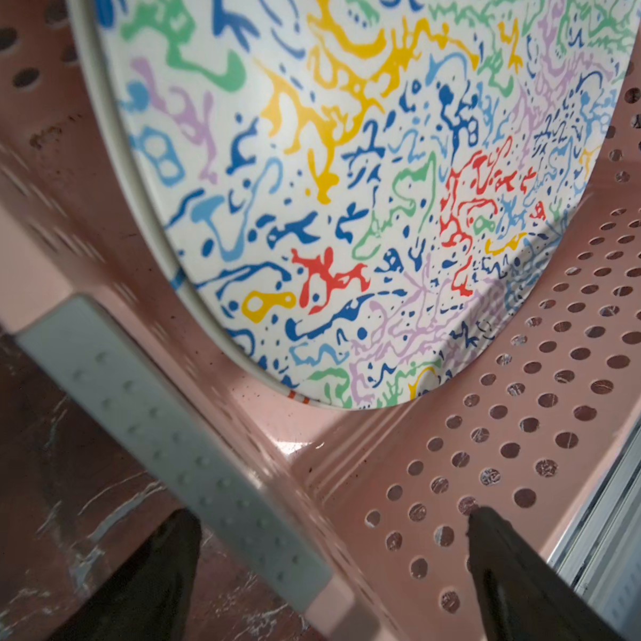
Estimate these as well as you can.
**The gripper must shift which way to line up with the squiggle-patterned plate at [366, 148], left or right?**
Right

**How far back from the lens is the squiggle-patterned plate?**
4.4 inches

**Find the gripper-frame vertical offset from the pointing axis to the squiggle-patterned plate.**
Up: 3.2 inches

